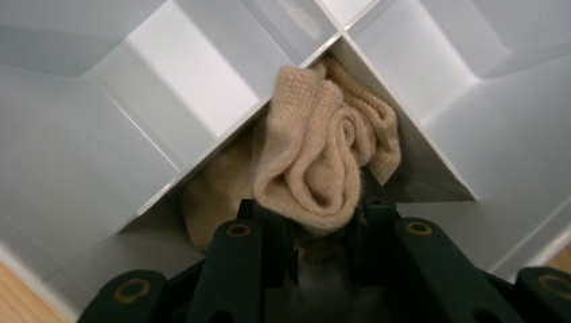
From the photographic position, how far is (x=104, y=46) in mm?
115

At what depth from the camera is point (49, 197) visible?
0.065 meters

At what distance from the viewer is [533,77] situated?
0.117 metres

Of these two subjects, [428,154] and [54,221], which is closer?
[54,221]

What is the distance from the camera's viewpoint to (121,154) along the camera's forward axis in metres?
0.109

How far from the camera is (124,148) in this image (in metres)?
0.112

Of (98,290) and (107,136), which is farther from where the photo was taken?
(107,136)

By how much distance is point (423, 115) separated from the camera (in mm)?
133

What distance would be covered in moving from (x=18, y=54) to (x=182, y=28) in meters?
0.055

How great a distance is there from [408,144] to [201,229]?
0.065 meters

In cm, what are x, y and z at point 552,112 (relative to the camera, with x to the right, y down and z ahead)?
(8.7, -1.6, 9.5)

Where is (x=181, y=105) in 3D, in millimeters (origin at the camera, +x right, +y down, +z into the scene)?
(-44, -24, 125)

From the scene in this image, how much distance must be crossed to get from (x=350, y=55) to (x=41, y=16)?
88 mm

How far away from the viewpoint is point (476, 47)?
0.132 metres

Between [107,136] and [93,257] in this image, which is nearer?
[93,257]

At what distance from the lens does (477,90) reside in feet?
0.436

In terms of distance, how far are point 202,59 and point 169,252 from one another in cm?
7.9
